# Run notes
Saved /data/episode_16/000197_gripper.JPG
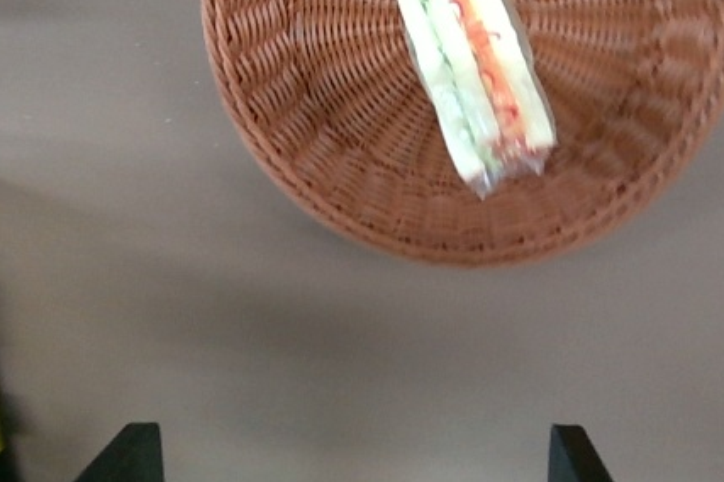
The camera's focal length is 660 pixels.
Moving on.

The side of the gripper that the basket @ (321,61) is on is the left.
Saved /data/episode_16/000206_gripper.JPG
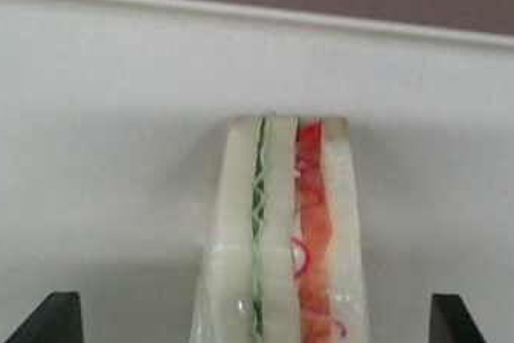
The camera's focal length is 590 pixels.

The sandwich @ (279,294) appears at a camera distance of 0.180 meters.
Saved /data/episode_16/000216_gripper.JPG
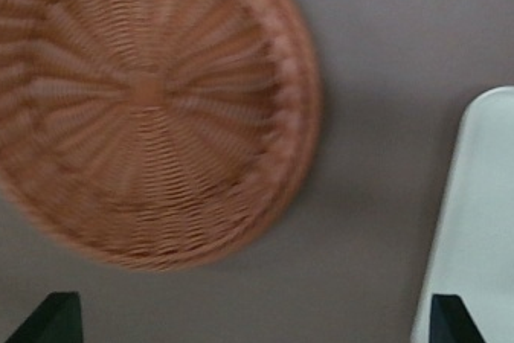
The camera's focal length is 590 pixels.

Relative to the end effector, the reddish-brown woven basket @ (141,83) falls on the left.
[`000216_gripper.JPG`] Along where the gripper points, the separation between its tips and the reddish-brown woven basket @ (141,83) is 0.349 meters.
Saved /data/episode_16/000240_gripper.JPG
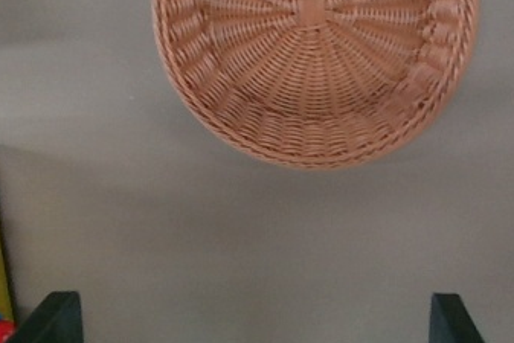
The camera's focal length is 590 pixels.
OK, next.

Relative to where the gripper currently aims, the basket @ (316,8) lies 0.026 meters right and 0.084 meters up.
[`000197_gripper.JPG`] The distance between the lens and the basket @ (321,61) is 0.411 meters.
